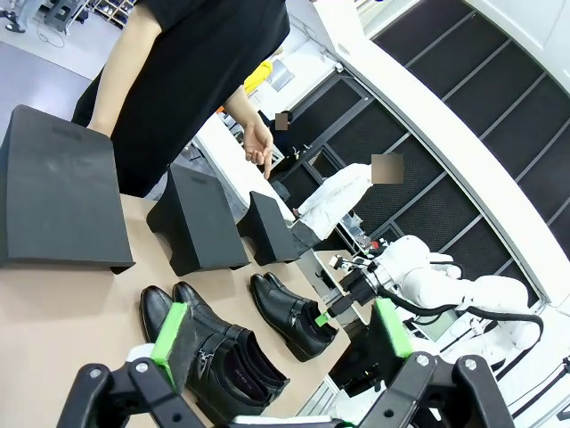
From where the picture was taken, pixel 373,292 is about 0.789 m away.
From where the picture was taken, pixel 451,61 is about 3.720 m away.
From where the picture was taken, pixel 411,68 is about 3.991 m away.
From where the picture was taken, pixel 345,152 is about 4.597 m away.
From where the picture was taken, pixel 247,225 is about 1.041 m away.
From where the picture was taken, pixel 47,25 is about 2.222 m away.
